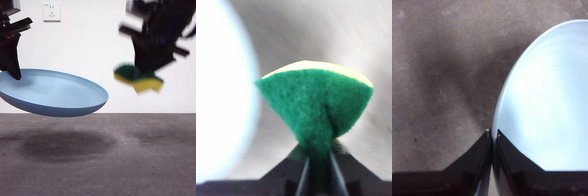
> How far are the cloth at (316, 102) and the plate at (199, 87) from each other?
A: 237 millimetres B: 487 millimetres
A
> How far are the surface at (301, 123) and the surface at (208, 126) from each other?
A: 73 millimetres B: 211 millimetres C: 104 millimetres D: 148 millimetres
B
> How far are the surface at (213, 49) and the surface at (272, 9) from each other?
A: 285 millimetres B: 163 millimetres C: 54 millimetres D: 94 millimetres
D
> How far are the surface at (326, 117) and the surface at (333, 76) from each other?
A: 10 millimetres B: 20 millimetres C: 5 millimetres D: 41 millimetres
B
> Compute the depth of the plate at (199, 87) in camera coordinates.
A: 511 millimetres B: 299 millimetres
B
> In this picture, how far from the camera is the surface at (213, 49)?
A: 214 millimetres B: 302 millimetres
B
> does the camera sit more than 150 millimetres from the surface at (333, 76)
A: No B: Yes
A
